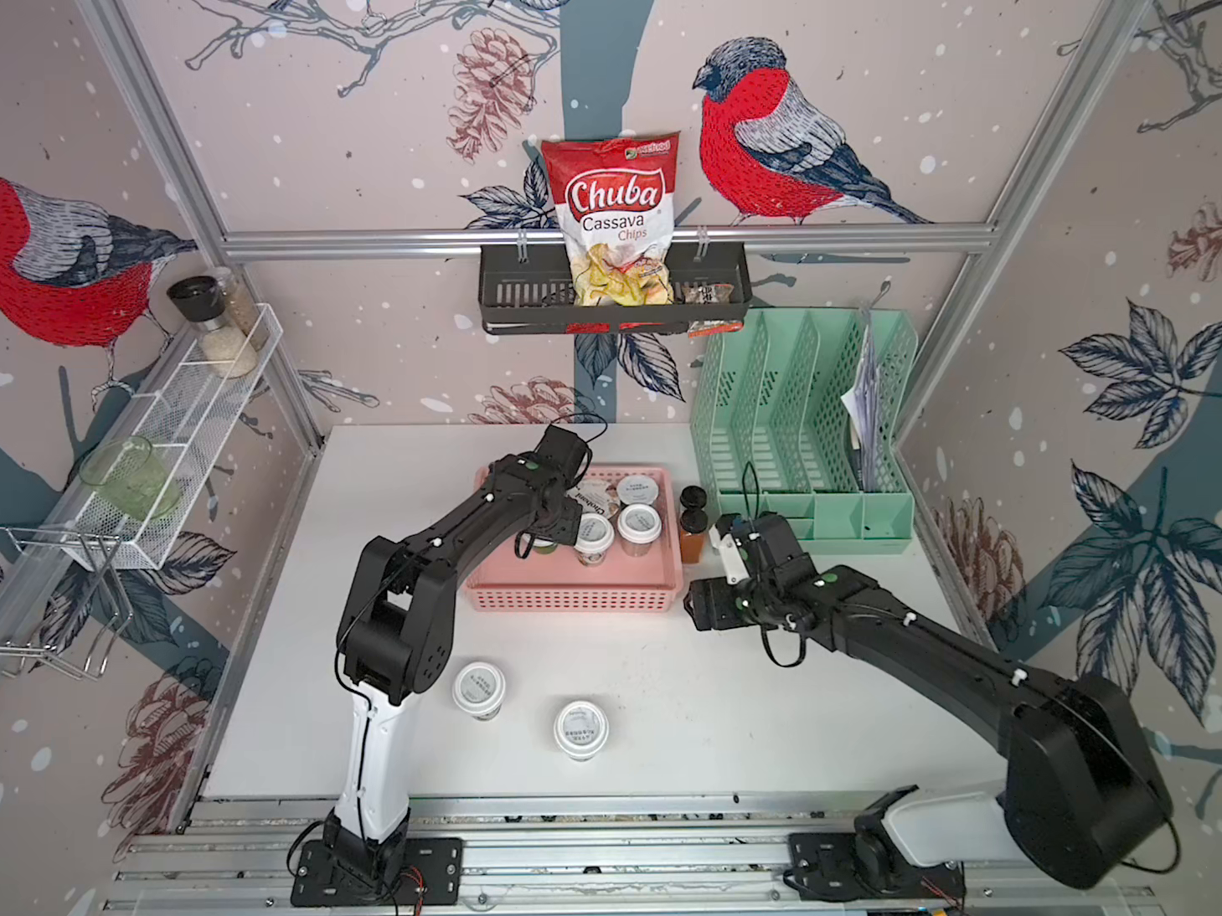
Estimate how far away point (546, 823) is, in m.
0.810
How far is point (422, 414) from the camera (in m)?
1.242
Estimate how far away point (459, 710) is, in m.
0.817
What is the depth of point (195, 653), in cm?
91.2
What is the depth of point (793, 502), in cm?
102.3
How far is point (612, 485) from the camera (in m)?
1.075
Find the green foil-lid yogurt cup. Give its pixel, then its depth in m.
(634, 490), 1.063 m
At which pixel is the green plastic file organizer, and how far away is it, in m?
(791, 412), 1.141 m
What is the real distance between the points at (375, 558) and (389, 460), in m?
0.693
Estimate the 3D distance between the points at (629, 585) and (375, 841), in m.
0.526
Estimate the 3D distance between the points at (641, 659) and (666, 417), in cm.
52.8
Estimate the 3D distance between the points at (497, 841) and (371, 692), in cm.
36.1
